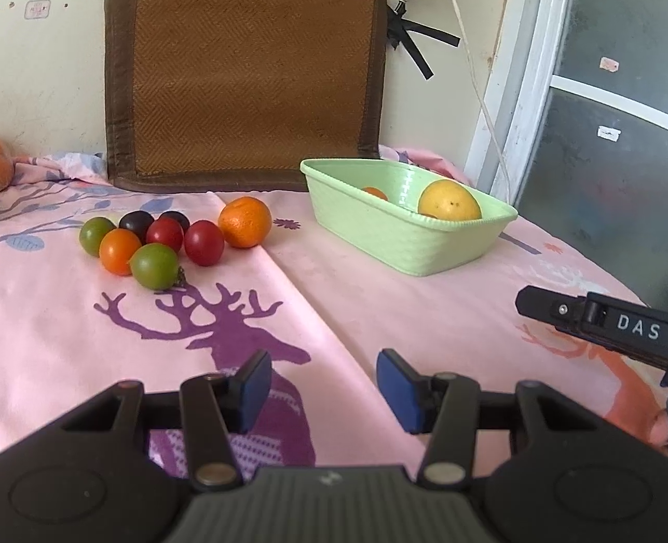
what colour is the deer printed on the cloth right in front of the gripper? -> Purple
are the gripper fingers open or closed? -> Open
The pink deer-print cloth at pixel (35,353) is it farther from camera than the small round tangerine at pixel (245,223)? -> no
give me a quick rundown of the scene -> A black gripper with blue fingertip pads faces a surface covered in a patterned cloth. A group of small round fruit-like items sits on the left next to an orange, and a plastic basket with some fruit in it is on the right. Behind them are a brown woven panel and a pale wall, with a white-framed glass panel off to the right.
